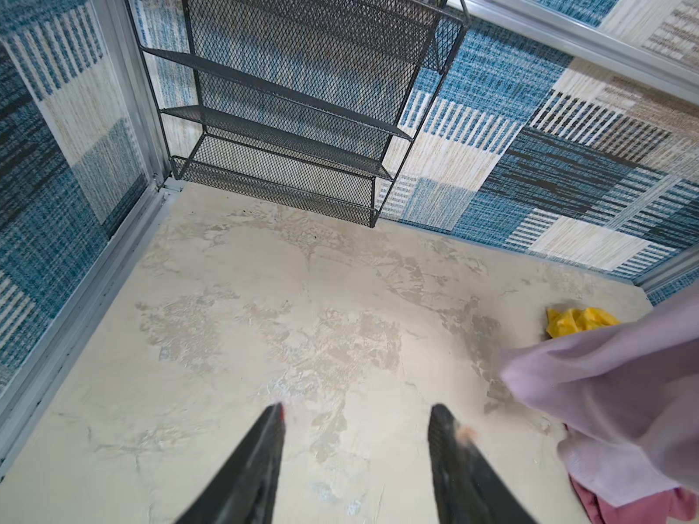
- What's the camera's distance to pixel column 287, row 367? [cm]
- I'd estimate 42.7 cm.
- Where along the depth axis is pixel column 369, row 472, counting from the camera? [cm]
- Depth: 38.1 cm.
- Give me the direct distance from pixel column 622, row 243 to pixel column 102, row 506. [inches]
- Just about 40.2 in.
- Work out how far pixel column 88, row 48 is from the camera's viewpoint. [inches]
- Maybe 15.4 in.
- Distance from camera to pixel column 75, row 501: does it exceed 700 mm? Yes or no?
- no
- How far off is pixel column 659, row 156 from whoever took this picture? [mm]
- 526 mm from the camera.
